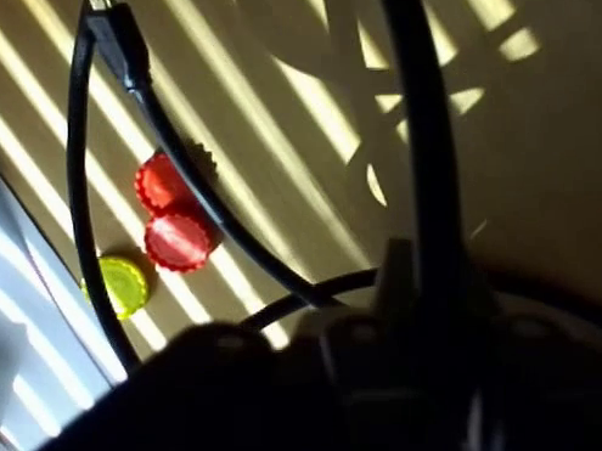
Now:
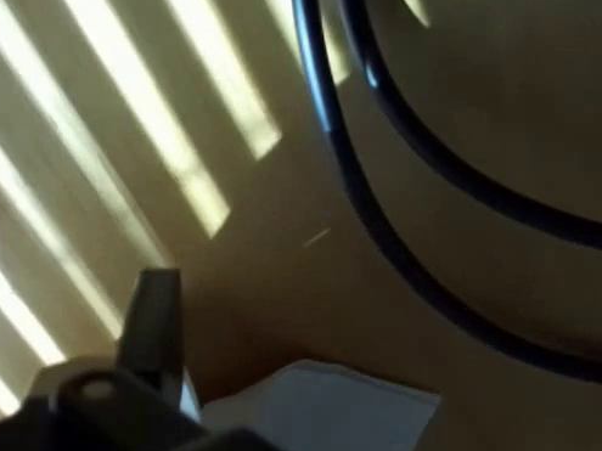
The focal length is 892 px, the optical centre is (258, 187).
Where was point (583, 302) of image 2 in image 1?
out of view
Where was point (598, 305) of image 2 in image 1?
out of view
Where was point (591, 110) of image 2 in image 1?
out of view
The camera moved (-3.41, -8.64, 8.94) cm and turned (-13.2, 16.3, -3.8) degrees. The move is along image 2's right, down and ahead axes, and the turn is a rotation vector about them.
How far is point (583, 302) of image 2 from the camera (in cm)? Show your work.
Match in image 1: out of view, so can't triangulate
Depth by eye ≈ 31.7 cm
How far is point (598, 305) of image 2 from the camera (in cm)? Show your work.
Match in image 1: out of view, so can't triangulate
Depth by eye ≈ 31.8 cm
